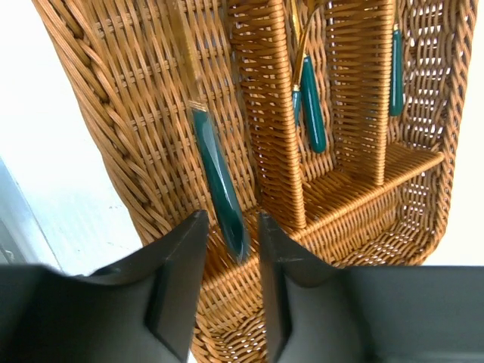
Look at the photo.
Lateral offset direction of the teal handle at pixel (313, 115) relative to the TCP: left or right?
=> right
How far ahead of the fingertips is the teal handle at pixel (313, 115), measured along the gripper's pointing direction? Use cm.
=> 11.2
